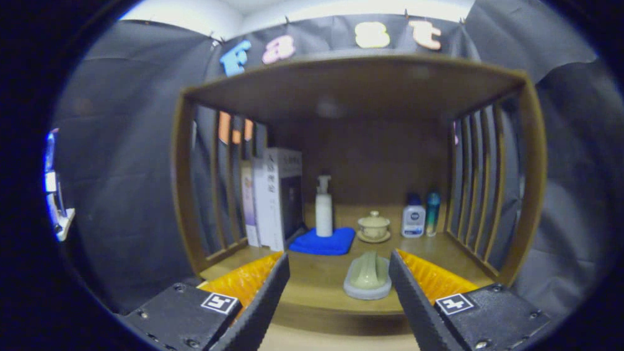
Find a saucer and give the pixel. (x=374, y=239)
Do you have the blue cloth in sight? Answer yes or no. Yes
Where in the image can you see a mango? Mango not visible
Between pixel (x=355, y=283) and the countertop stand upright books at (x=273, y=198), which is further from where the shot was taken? countertop stand upright books at (x=273, y=198)
